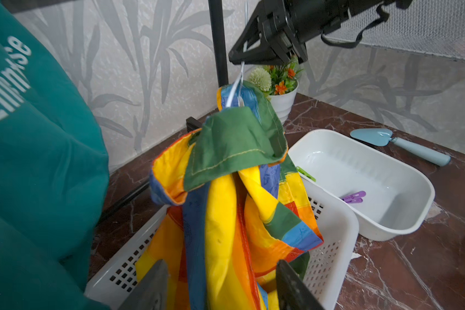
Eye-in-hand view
left-right and up-down from the gripper axis to the white basket at (111, 284): 0.165 meters left; 0.184 meters down
the glossy purple clothespin at (354, 198) side relative to gripper (left/right): Right
the white basket at (111, 284) depth along approach from the gripper tips: 0.108 meters
